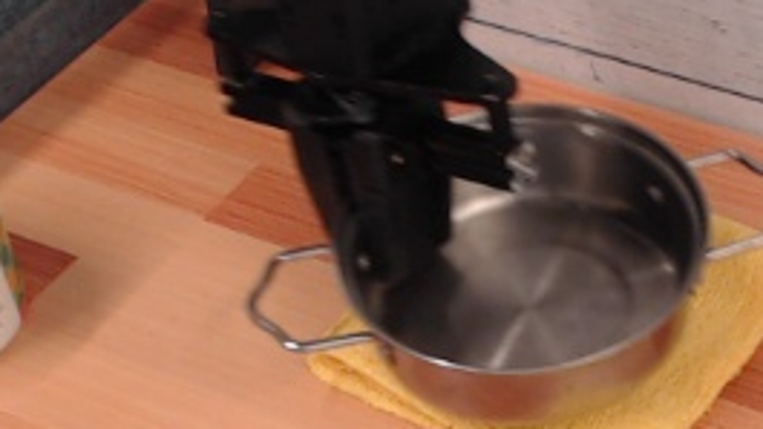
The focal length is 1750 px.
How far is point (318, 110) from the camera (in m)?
0.47
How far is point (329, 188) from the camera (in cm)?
47.7
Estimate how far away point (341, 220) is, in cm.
48.4
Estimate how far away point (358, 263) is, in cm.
49.5
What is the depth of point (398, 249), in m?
0.47
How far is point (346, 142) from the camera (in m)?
0.46
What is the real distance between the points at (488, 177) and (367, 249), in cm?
6.2
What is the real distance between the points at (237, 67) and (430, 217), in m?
0.07
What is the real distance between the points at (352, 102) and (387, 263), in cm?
4.5
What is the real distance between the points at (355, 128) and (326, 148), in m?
0.01
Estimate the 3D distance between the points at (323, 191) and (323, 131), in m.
0.02
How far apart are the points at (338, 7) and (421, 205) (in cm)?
6.7
